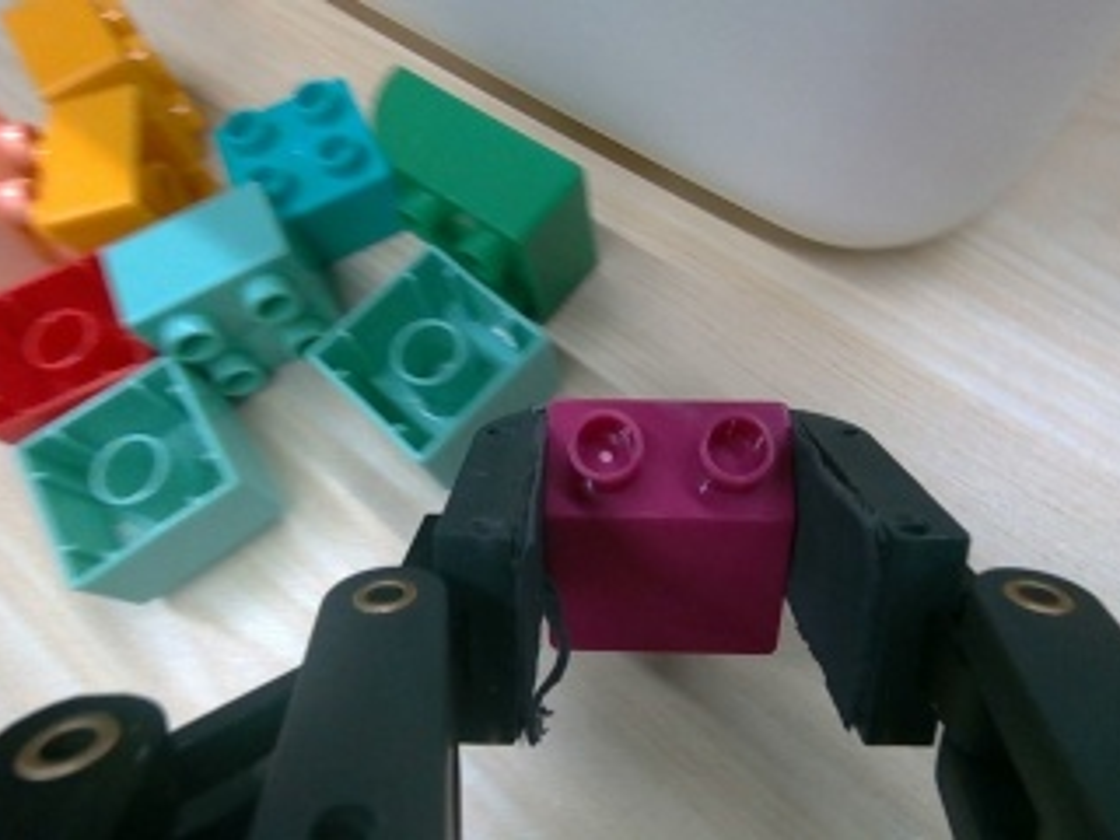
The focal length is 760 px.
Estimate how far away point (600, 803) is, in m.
0.13
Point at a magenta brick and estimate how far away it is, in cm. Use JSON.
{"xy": [666, 470], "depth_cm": 9.4}
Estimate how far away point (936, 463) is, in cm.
14.2
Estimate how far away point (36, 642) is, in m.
0.14
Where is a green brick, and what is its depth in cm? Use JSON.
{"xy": [491, 201], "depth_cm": 13.6}
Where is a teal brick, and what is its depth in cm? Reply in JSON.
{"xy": [148, 474], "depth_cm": 14.0}
